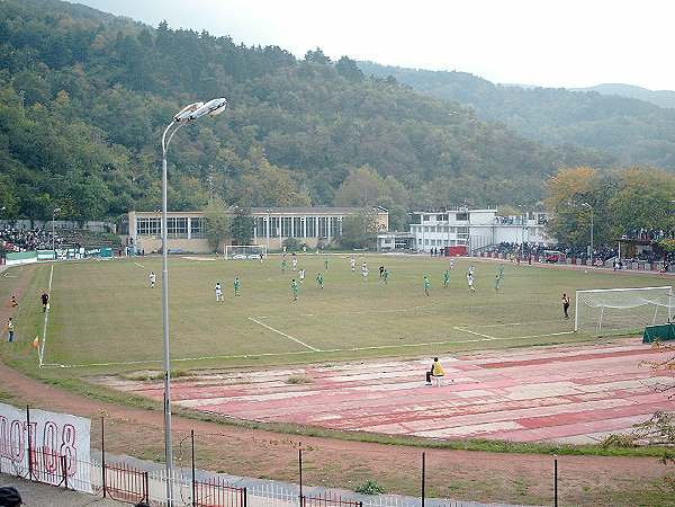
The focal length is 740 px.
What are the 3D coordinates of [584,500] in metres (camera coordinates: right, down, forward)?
(4.94, 4.94, 14.88)

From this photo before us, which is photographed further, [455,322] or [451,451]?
[455,322]

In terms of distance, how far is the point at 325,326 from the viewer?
130 ft

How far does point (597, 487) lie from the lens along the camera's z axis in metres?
15.8

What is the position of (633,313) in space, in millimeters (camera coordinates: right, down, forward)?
(17400, 3533, 43625)

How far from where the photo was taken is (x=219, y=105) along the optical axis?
14.8 metres

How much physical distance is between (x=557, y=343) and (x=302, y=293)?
78.2 feet

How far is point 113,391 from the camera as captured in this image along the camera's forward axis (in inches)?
990

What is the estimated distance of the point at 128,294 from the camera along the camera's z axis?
54.7 meters

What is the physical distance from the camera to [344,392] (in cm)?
2523

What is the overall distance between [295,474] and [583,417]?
33.0ft

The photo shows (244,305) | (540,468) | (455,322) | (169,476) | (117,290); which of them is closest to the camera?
(169,476)

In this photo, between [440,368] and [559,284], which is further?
[559,284]

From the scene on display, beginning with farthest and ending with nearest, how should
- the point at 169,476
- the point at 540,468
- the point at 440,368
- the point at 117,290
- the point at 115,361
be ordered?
the point at 117,290 → the point at 115,361 → the point at 440,368 → the point at 540,468 → the point at 169,476

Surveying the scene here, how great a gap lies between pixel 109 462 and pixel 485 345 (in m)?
21.0

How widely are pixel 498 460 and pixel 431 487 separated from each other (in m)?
2.91

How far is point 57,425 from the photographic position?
1531 centimetres

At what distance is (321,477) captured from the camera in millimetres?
16328

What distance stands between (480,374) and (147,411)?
40.5 ft

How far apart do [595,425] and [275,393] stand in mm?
10187

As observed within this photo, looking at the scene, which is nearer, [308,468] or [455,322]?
[308,468]

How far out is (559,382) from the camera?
2670cm

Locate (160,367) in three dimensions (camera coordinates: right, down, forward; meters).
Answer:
(-7.03, 4.53, 29.47)
